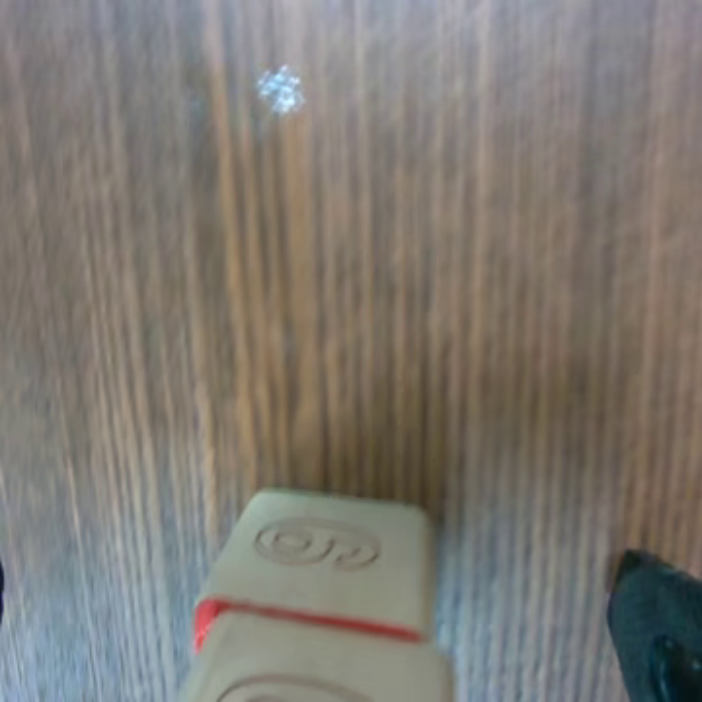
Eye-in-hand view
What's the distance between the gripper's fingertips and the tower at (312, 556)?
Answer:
0.3 inches
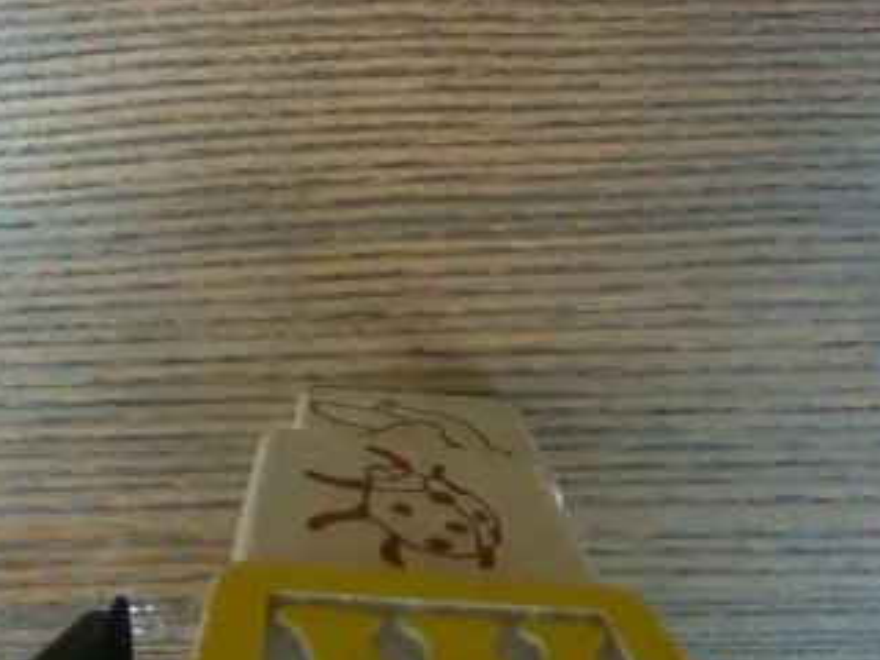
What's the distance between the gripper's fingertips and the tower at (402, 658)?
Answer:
1.2 inches
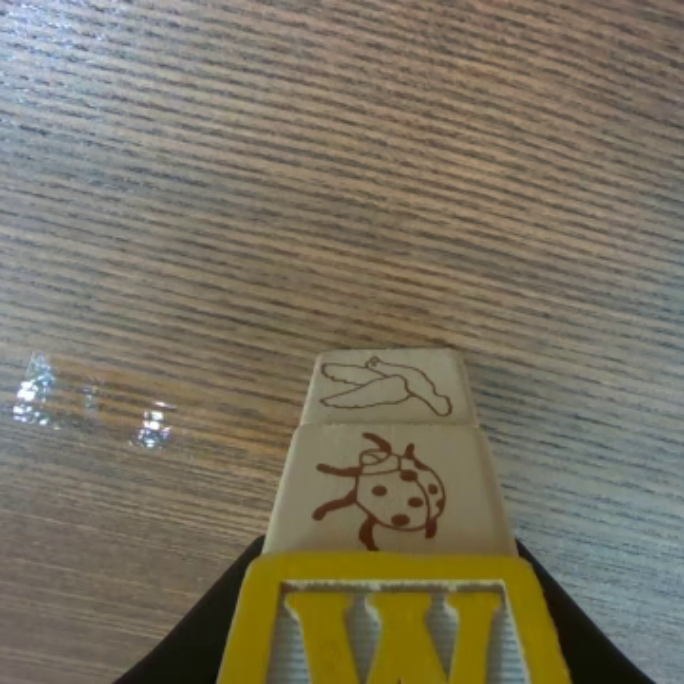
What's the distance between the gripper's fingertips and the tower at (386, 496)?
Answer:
0.9 inches
